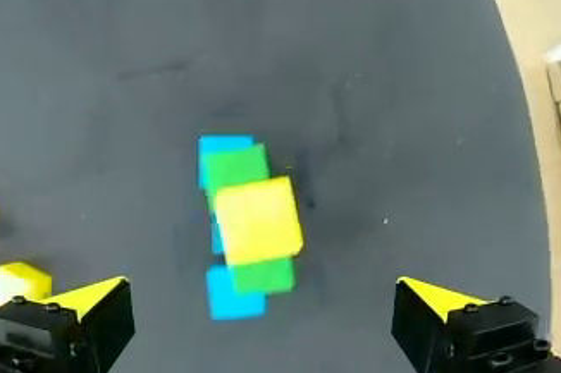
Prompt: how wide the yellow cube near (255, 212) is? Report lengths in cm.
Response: 3.1 cm

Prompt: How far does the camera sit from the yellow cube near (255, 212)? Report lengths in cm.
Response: 14.5 cm

